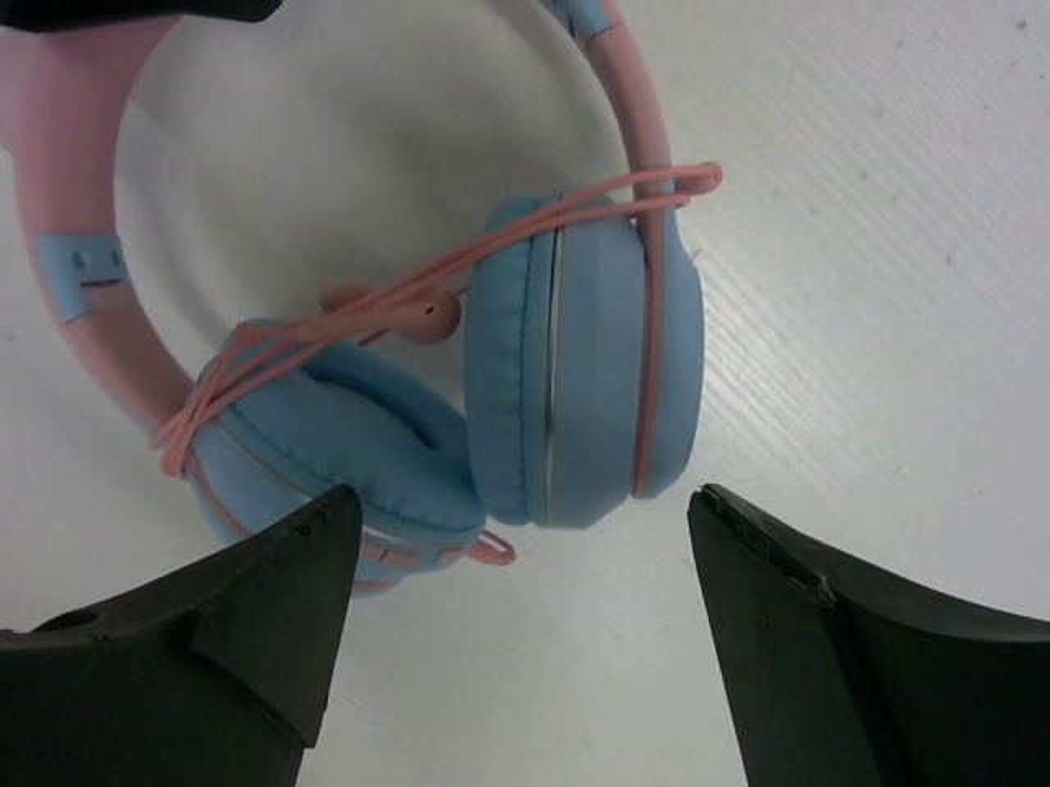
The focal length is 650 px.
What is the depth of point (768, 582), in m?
0.101
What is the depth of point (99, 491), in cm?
26.8
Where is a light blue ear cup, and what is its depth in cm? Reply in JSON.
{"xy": [555, 304], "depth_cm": 14.2}
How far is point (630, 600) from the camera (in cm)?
27.0
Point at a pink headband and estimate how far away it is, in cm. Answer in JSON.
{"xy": [86, 69], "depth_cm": 14.5}
